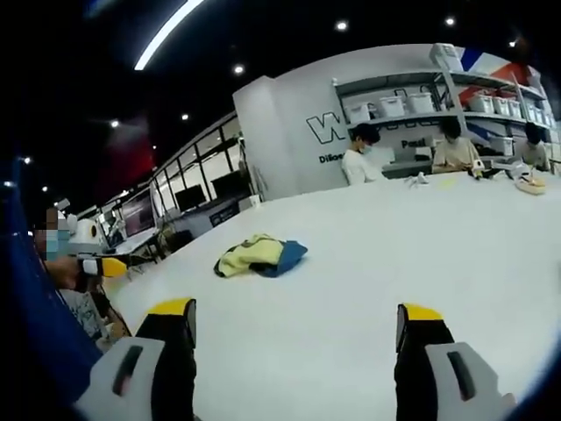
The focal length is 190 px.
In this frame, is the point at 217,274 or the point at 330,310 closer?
the point at 330,310

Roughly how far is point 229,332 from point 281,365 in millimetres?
100

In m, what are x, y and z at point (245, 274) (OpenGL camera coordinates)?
(-0.089, -0.112, -0.350)

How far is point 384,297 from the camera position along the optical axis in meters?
0.198

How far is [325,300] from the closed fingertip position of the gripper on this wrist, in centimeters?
12.5

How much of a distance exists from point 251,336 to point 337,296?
13.0cm

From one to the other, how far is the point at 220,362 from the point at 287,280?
174 millimetres

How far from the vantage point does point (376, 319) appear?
0.175 m

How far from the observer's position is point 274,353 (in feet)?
0.576

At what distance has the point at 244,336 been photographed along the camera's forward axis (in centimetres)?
20.9

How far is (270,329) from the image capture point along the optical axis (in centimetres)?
21.3

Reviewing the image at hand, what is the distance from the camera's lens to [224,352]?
0.187 metres

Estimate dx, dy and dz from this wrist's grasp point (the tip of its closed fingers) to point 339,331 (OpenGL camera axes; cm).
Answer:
(4.5, -7.5, -5.1)

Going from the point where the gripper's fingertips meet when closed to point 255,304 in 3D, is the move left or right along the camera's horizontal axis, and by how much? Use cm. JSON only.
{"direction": "left", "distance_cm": 6.6}

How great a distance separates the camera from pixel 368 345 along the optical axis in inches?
5.87

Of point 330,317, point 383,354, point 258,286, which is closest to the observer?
point 383,354

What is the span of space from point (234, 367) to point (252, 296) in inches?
5.18

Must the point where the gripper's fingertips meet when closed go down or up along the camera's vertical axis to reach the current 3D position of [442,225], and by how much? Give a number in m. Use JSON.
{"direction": "up", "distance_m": 0.042}

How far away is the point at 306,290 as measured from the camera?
26.3 cm

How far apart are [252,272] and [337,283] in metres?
0.173

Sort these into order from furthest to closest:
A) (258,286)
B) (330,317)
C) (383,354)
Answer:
1. (258,286)
2. (330,317)
3. (383,354)

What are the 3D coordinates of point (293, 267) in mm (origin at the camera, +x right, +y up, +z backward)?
(5, -89, -331)

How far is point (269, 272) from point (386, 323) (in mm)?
224

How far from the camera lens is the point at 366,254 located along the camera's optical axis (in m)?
0.289

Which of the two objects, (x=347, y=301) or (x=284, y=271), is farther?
(x=284, y=271)

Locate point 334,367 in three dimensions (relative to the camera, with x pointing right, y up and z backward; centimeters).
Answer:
(4.4, -15.1, -13.9)

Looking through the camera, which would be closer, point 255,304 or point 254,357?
point 254,357
